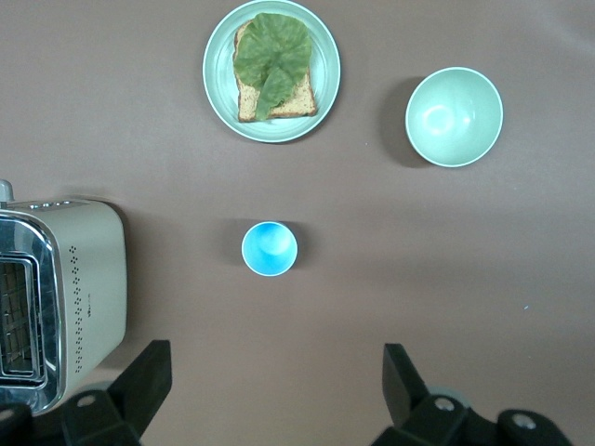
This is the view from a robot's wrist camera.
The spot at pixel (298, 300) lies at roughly 59.6 centimetres from the camera.
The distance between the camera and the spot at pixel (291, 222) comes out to 57.6 centimetres.
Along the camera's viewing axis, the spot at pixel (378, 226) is 57.5 centimetres out.
